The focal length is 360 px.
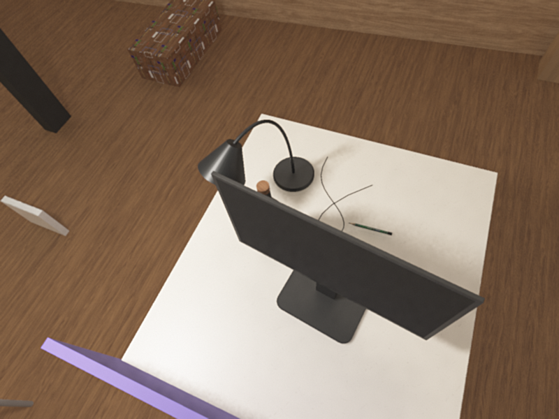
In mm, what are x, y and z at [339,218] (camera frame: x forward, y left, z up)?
(1095, -183, -26)

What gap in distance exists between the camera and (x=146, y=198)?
2332 mm

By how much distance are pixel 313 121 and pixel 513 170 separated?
1296 mm

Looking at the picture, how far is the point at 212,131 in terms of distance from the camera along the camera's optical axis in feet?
8.44

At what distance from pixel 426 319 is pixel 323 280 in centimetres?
23.9

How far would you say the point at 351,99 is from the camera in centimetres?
262.0

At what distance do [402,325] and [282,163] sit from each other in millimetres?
619

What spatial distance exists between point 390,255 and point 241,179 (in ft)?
1.48

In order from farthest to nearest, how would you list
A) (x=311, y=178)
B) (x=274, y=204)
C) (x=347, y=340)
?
(x=311, y=178), (x=347, y=340), (x=274, y=204)

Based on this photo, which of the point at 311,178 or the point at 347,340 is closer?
the point at 347,340

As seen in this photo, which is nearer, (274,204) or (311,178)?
(274,204)

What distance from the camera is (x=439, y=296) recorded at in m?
0.59

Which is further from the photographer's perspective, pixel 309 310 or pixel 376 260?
pixel 309 310

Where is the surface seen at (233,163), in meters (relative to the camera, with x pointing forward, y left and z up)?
(0.873, 0.112, 0.110)

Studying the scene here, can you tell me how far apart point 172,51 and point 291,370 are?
245.1 cm

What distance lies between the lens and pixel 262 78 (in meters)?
2.80

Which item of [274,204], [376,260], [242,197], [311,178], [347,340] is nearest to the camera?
[376,260]

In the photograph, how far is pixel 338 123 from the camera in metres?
2.52

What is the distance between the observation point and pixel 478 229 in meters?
1.04

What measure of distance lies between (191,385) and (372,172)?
805 millimetres

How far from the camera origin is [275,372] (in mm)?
897

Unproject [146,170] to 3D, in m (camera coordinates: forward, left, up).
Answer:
(2.445, 0.899, 0.262)

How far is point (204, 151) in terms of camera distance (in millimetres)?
2486
